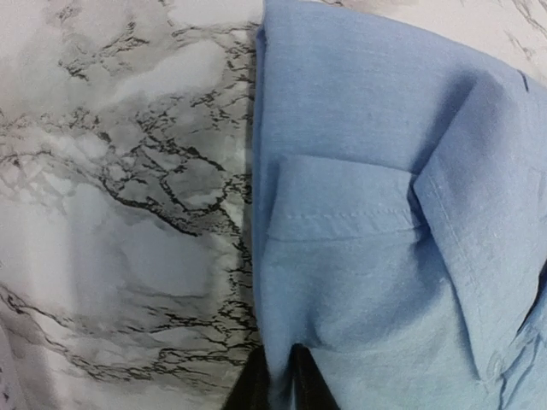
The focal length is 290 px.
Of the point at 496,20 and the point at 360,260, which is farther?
the point at 496,20

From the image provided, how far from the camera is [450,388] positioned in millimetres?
96

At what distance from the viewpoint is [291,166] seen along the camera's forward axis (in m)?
0.08

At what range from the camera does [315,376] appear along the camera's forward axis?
7.1 centimetres

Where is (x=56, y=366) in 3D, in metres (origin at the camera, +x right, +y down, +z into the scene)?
(-0.094, 0.065, 0.084)

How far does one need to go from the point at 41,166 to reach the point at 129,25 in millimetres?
60

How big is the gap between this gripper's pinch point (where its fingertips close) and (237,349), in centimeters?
1.7

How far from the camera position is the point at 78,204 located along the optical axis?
0.08 m

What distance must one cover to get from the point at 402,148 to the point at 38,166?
0.415 ft

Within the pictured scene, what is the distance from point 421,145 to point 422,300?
0.05 metres

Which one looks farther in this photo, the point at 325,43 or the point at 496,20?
the point at 496,20

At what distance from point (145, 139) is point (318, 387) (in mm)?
90

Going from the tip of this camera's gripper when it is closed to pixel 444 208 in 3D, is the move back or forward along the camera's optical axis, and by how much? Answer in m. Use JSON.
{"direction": "back", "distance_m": 0.017}

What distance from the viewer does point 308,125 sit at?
0.261 feet

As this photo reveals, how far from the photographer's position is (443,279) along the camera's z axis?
7.8 cm

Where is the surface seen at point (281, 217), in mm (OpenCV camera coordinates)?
(1, 2, 77)

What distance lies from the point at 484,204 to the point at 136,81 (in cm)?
11.7

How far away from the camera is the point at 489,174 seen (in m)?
0.07

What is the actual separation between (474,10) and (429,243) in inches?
5.41

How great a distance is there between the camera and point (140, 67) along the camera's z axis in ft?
0.27

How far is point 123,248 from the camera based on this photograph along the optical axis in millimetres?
87

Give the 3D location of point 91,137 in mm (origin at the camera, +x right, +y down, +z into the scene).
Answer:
(-64, -25, 81)

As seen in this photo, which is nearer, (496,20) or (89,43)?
(89,43)

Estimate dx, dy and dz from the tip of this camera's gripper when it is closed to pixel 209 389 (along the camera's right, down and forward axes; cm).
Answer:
(-2.9, 1.8, 0.5)

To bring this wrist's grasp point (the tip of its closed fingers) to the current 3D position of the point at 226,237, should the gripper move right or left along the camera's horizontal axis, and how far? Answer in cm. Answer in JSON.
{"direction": "left", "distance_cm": 1.8}
